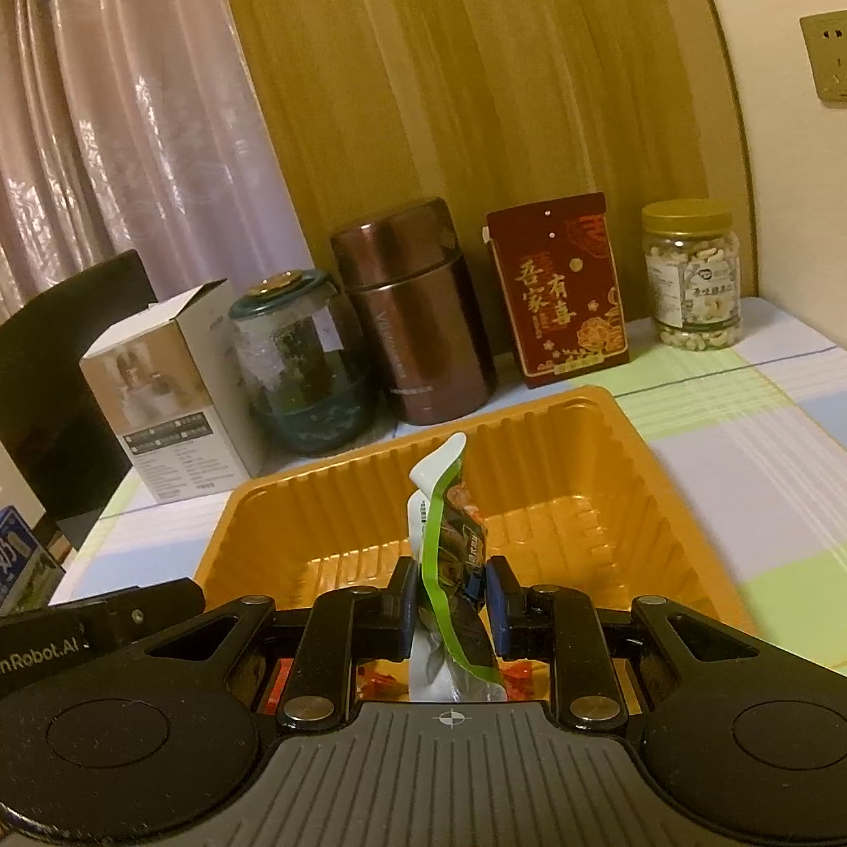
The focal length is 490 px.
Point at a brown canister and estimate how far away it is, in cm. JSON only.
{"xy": [403, 269], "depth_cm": 38.8}
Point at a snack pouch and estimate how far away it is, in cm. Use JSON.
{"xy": [453, 666], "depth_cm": 11.7}
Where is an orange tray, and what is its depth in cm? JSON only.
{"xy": [573, 495], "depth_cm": 32.3}
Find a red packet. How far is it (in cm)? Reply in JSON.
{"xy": [551, 248], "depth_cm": 38.4}
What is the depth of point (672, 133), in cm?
40.3
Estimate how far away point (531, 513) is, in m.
0.325
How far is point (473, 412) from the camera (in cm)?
45.6
